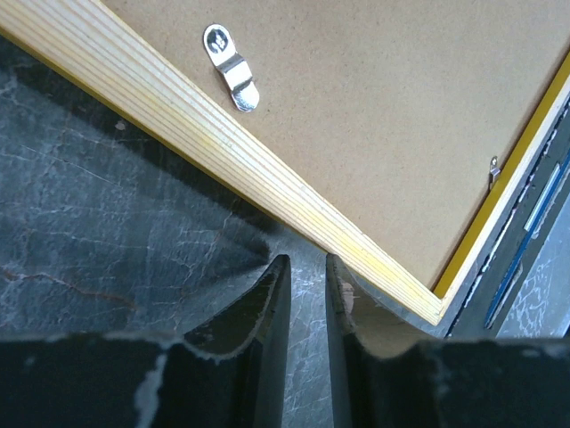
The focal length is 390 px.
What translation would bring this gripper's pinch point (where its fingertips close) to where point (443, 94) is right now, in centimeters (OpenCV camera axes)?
(6.5, -7.4, 2.4)

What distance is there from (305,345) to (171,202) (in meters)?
0.105

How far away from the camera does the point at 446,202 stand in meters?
0.207

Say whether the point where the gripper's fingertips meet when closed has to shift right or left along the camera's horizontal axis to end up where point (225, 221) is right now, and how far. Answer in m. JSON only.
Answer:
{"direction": "left", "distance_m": 0.029}

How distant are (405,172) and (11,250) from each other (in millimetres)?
147

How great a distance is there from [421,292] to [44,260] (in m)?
0.173

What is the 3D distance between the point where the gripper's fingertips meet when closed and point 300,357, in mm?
64

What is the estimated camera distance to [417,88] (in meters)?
0.160

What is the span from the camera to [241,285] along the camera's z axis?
0.148 m

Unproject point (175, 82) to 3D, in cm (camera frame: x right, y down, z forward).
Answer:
(-2.5, -3.0, 8.9)

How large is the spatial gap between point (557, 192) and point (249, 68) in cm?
37.0

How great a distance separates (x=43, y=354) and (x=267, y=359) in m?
0.035

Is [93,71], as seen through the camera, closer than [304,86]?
Yes

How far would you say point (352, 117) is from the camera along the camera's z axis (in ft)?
0.466

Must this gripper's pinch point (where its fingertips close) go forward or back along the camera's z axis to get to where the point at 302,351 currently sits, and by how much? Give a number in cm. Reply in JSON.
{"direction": "forward", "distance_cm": 3.8}

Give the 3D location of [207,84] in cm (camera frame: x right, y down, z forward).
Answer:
(-2.0, -3.4, 10.4)

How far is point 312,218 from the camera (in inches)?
5.20

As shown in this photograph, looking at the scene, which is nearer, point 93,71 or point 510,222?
point 93,71

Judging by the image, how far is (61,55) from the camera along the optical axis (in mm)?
75

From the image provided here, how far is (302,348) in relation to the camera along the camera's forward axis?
18.6cm

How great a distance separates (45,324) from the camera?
0.357 feet

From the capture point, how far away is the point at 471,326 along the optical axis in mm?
330

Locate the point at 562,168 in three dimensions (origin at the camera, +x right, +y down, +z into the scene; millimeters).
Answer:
(261, -43, 342)

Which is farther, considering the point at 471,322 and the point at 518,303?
the point at 518,303

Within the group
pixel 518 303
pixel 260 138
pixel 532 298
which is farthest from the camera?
pixel 532 298

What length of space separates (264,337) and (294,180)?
5.8 centimetres

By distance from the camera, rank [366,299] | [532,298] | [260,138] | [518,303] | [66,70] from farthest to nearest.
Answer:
[532,298], [518,303], [260,138], [366,299], [66,70]
